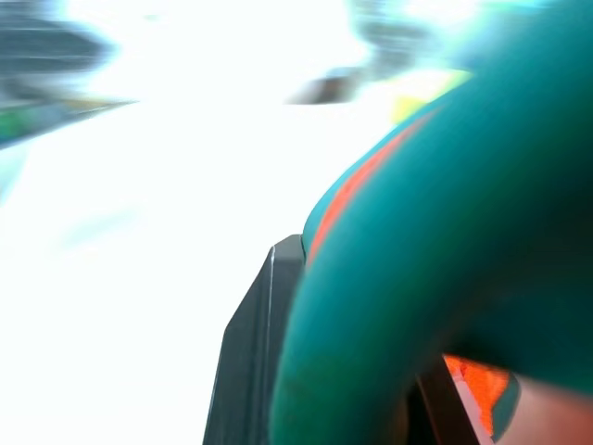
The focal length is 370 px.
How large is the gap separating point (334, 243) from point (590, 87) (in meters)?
0.043

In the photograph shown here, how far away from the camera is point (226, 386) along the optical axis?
57 millimetres

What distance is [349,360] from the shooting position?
56 mm

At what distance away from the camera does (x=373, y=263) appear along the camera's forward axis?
0.058m

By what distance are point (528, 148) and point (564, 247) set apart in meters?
0.020

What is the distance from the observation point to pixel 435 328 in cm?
6.2

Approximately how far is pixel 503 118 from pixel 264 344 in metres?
0.051

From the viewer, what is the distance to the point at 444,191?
2.19 inches

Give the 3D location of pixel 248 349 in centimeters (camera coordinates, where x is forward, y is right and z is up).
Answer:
(6.1, -0.7, -2.1)

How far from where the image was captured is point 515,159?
0.052 m

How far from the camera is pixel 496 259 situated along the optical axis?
0.198 ft

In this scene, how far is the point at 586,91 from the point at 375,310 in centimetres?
4.3

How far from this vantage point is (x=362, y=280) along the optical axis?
58 mm

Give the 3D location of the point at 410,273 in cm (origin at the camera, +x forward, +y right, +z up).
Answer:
(5.7, 1.9, -0.8)

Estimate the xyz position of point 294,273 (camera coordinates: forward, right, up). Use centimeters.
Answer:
(7.4, 0.1, -1.0)

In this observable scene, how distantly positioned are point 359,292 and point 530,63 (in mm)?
43

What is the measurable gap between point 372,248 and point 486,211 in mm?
18

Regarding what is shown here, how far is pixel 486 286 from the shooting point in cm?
6.4
